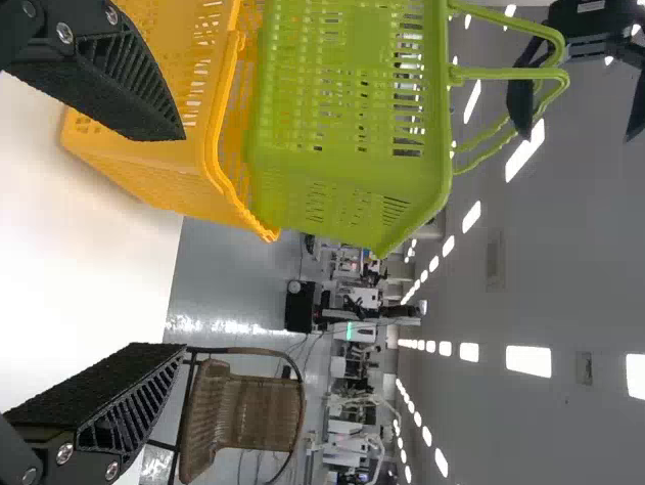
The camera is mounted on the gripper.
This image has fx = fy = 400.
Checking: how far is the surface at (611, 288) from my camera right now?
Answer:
~290.1 cm
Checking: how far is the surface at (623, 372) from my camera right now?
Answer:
~271.1 cm
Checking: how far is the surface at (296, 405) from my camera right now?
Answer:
~188.8 cm
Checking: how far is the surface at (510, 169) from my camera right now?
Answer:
~514.8 cm
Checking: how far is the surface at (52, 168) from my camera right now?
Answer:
~42.9 cm
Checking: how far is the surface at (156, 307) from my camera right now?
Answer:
~64.7 cm
